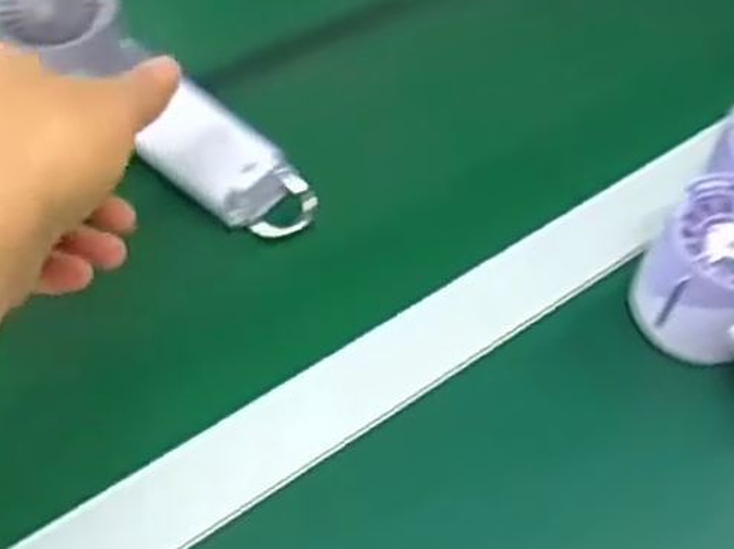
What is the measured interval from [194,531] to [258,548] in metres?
0.147

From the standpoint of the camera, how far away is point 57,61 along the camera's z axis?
0.566 meters

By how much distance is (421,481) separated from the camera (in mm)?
575

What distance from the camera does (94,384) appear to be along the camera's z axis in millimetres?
582

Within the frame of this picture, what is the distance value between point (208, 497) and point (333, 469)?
14.2 centimetres

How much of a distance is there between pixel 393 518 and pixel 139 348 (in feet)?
0.537

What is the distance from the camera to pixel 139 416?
600mm

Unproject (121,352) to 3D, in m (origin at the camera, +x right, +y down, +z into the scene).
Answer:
(-0.129, 0.042, 0.592)

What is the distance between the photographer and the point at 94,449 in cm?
58.2

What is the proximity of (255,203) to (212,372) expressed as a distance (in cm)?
13.2

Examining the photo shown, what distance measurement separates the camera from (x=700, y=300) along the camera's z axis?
447mm

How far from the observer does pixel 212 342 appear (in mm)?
627

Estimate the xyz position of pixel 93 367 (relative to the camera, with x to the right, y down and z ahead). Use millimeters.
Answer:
(-141, 49, 582)

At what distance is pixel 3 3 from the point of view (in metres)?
0.561

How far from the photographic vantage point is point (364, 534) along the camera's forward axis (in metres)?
0.580

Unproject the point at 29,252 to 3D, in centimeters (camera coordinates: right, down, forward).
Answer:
(-10.6, -0.7, 35.6)

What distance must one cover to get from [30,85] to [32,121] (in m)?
0.028

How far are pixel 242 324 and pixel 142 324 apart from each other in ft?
0.201
